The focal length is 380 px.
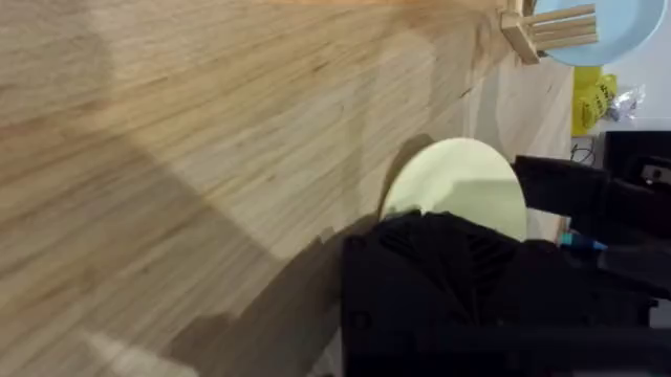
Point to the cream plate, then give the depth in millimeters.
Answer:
(461, 191), 210 millimeters

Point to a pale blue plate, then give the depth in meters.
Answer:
[620,26], 0.386 meters

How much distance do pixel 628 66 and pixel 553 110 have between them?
5.512 feet

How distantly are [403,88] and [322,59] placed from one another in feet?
0.23

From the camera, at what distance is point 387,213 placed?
197mm

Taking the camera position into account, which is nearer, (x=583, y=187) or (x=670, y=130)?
(x=583, y=187)

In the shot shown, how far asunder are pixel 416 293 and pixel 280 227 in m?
0.05

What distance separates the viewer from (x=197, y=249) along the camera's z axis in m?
0.11

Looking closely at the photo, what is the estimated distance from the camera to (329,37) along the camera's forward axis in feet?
0.51

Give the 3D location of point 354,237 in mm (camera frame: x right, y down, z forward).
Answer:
(9, 18, 157)

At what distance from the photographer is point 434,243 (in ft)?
0.53

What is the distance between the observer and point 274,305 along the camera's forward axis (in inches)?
5.51

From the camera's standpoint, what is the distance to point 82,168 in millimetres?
87

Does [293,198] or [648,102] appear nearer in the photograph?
[293,198]

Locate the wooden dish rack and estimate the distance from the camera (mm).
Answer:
(546, 29), 374 mm

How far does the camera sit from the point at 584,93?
1744mm

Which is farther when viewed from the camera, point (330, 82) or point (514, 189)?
point (514, 189)

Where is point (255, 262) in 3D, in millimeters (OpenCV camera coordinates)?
(-26, 24, 131)

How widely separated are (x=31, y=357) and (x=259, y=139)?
0.08 metres

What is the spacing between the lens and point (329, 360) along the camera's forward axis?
0.561ft
